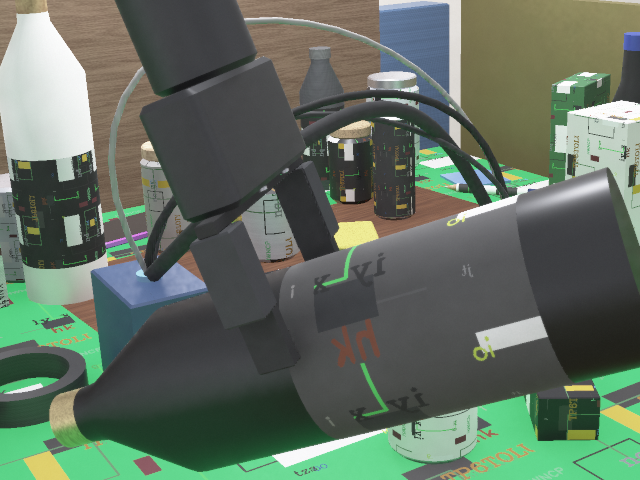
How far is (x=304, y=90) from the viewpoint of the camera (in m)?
1.379

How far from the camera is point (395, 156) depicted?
1.235m

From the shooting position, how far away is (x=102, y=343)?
86.7 cm

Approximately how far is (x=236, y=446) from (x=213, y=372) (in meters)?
0.040

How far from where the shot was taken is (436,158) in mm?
1554

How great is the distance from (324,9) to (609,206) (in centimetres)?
130.8

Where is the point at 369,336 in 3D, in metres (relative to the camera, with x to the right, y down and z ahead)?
(0.022, 0.042, 0.437)

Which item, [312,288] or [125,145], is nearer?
[312,288]

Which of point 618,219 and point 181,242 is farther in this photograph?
point 181,242

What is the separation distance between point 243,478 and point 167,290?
0.169m

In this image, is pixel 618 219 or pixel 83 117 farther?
pixel 83 117

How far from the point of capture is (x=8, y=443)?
0.776 meters

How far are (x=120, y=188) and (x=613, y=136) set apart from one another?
2.856 feet

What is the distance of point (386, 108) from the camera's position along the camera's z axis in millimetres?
817

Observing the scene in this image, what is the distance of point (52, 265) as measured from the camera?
1029 millimetres

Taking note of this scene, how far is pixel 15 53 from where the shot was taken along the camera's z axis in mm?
977

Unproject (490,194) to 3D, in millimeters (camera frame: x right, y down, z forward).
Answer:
(230, -62, 1352)
